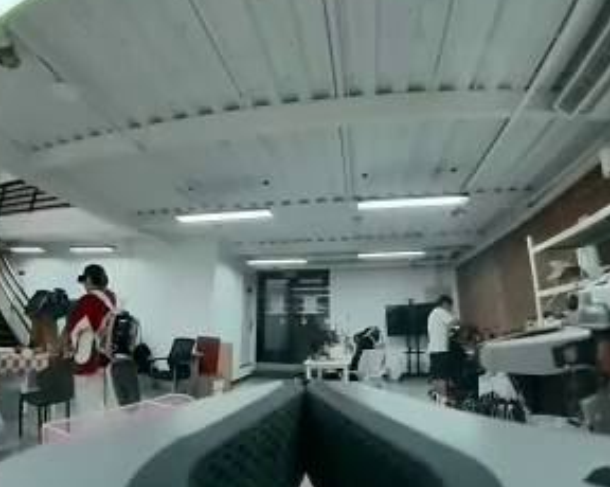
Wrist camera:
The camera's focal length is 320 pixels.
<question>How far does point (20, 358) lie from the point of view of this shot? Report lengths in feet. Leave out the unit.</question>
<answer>7.5</answer>
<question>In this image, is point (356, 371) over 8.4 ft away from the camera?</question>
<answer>Yes</answer>
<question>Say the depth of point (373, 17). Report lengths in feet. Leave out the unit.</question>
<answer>5.2</answer>
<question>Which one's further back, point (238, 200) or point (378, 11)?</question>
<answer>point (238, 200)</answer>
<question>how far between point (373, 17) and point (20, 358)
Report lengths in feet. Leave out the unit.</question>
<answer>12.9</answer>
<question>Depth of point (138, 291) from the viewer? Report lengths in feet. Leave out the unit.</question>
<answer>17.3</answer>
